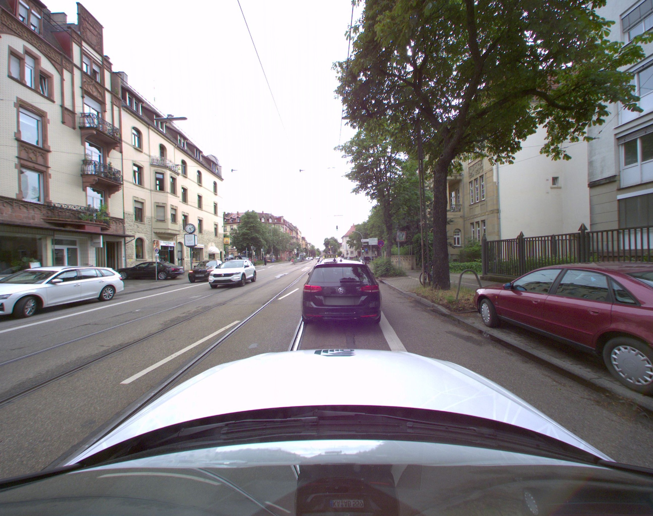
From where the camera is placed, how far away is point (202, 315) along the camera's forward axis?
21.7ft

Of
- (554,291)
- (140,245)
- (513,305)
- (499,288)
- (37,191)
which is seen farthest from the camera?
(140,245)

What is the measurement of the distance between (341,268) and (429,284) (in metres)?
6.53

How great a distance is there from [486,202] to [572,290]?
20.9m

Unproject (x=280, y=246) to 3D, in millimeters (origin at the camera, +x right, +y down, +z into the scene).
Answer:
(-16045, -3110, 78062)

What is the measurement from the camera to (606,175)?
12.3 m

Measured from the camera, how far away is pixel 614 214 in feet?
39.5

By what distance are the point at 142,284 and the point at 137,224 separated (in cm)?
1025

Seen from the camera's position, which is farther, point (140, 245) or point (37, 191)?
point (140, 245)

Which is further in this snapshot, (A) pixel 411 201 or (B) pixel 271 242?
(B) pixel 271 242

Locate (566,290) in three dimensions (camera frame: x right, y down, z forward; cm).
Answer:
(373, 53, 388)

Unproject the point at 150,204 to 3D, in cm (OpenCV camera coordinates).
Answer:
(-1829, -523, 2475)

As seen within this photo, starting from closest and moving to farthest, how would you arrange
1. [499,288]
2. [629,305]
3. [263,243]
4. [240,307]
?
[629,305]
[499,288]
[240,307]
[263,243]

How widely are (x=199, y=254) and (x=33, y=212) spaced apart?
20.6m

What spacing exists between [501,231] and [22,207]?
32.8 meters

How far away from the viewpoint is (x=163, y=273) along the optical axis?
1962cm

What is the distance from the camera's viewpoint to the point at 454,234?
2939cm

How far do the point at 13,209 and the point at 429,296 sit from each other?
2244 centimetres

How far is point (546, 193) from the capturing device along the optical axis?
20577 mm

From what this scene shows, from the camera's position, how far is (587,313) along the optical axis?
329cm

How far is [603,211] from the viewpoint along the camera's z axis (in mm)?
12486

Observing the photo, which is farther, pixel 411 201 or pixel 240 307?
pixel 411 201

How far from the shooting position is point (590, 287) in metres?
3.78
